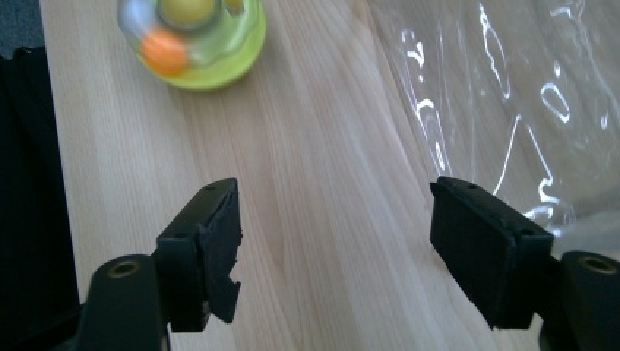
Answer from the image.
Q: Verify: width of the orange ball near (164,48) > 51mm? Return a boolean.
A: False
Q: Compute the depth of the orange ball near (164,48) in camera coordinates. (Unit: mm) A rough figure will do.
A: About 192mm
